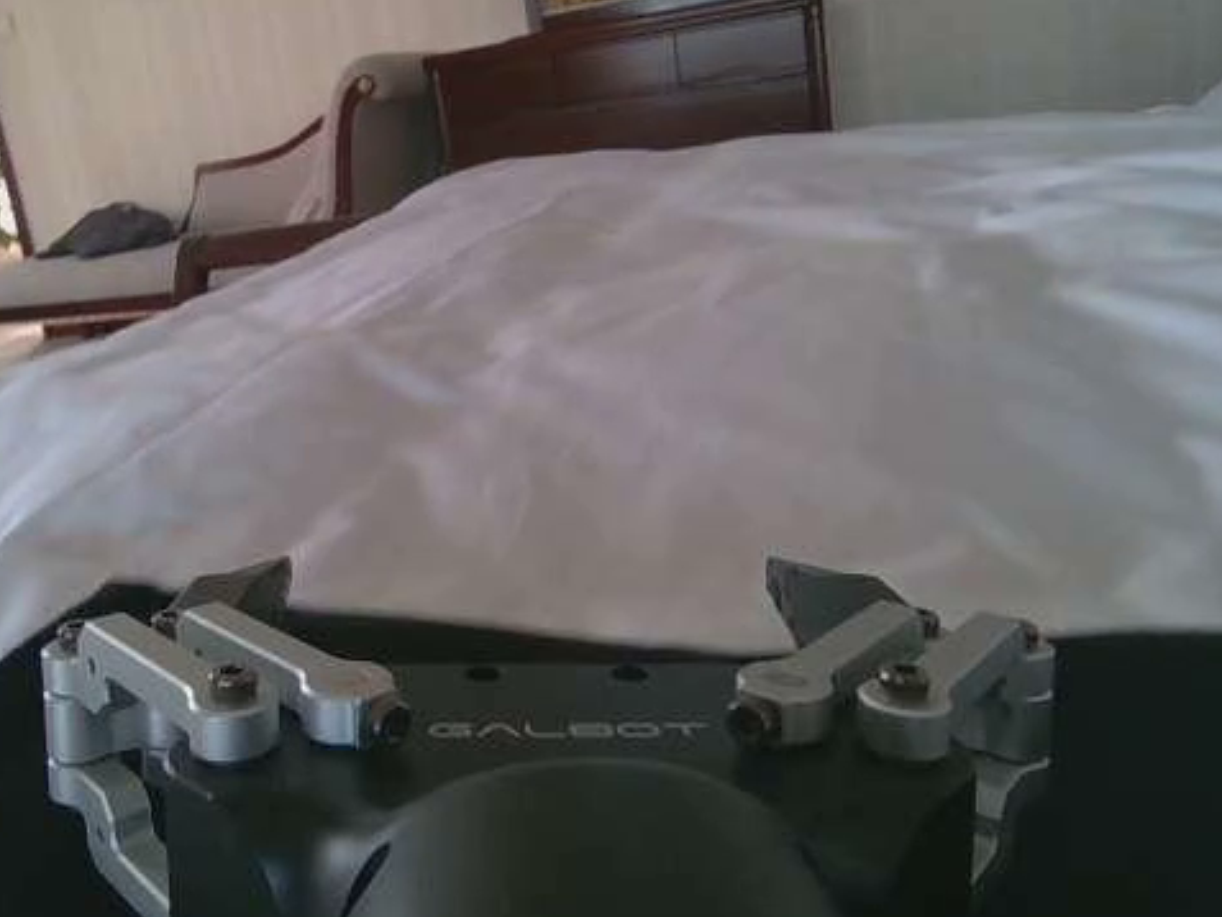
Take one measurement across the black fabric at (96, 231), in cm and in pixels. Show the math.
Real span ≈ 44.0 cm
Edge pixels: (54, 241), (167, 217)
Span in pixels = √((167 - 54)² + (241 - 217)²) = 116 px
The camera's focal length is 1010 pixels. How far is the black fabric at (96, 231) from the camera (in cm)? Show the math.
Depth = focal length × real span / span in pixels = 1010 × 44.0 / 116 = 383.1 cm
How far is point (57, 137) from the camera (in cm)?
411.0
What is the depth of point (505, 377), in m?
0.486
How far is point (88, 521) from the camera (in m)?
0.377
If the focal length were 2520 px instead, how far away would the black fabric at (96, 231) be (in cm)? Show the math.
Depth = focal length × real span / span in pixels = 2520 × 44.0 / 116 = 955.9 cm
